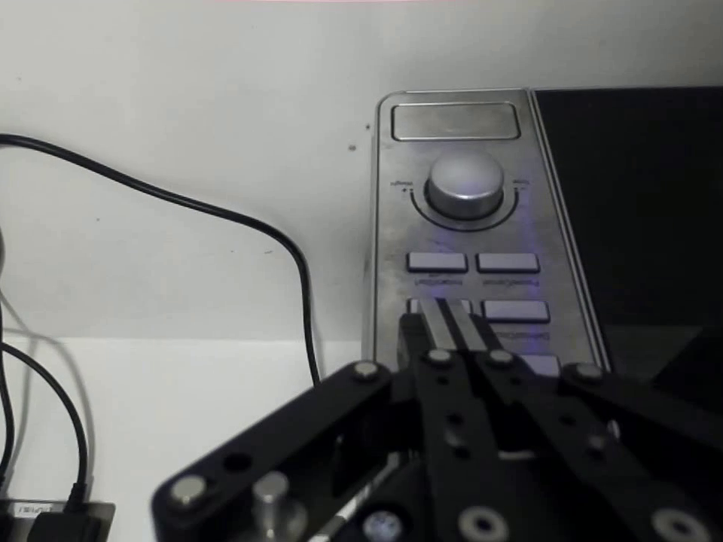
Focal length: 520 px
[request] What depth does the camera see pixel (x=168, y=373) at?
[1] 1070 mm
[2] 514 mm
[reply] 2
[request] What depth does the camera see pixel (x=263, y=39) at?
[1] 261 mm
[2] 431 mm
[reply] 1
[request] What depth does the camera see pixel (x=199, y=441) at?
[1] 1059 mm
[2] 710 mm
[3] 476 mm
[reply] 3
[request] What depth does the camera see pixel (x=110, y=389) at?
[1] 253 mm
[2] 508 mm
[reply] 2
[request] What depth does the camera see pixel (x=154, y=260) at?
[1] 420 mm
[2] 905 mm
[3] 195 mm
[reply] 1
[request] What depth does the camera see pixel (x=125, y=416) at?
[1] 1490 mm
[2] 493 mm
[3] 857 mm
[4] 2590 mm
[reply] 2
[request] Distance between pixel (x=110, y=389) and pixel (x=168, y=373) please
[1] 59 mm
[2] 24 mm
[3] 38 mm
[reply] 1
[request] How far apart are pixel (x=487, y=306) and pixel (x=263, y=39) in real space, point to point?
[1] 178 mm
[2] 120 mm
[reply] 1
